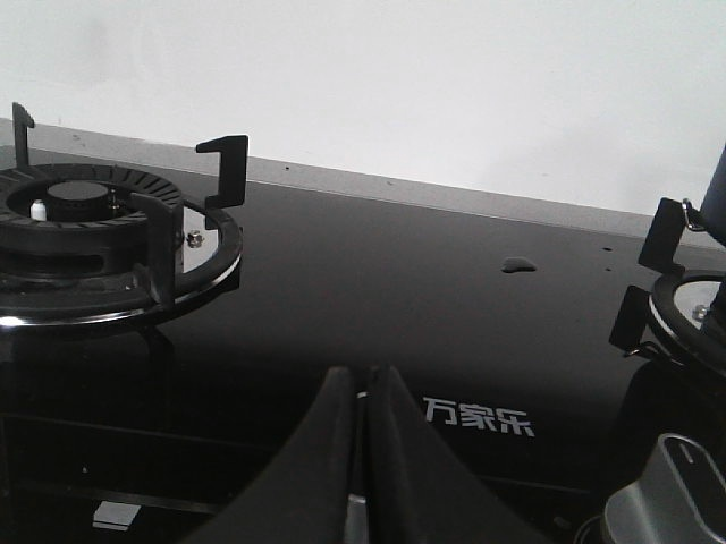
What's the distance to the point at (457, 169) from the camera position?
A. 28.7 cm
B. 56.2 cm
B.
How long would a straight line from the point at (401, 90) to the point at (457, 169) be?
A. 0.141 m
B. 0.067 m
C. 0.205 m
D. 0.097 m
D.
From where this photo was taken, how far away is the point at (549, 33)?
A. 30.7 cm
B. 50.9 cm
B.
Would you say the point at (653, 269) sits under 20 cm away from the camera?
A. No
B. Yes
A.
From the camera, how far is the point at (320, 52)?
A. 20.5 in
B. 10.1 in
A.
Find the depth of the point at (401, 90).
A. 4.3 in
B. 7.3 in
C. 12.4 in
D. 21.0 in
D.
